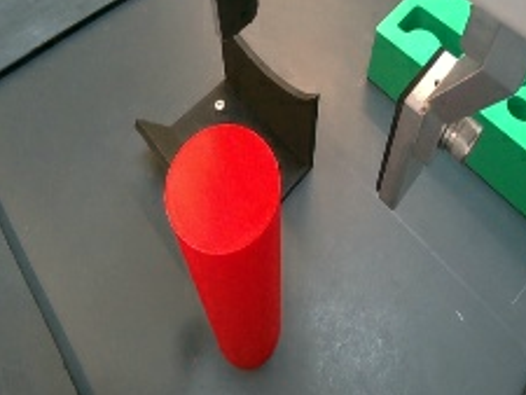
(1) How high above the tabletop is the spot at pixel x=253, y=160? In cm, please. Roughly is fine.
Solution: roughly 15 cm
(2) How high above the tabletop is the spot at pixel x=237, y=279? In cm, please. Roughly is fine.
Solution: roughly 13 cm
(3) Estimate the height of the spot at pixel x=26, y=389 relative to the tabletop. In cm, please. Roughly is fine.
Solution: roughly 3 cm
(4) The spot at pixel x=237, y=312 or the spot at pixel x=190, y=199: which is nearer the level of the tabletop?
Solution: the spot at pixel x=237, y=312
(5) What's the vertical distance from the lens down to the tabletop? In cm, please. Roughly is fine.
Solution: roughly 28 cm
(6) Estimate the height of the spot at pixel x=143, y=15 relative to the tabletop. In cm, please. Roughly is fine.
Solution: roughly 0 cm
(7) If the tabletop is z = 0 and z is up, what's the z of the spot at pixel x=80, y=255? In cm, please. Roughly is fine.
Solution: roughly 0 cm
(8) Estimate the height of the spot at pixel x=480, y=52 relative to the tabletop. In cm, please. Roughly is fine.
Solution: roughly 22 cm
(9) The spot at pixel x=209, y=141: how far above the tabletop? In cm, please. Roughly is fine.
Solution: roughly 15 cm
